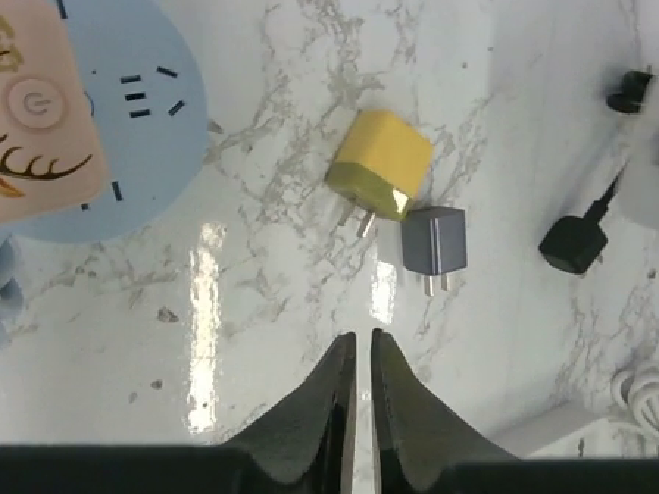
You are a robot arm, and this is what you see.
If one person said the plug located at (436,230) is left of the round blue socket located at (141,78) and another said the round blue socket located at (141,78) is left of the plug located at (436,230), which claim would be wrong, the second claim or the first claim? the first claim
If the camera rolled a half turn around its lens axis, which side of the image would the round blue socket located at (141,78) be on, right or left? right
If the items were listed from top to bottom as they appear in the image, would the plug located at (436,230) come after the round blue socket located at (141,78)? yes
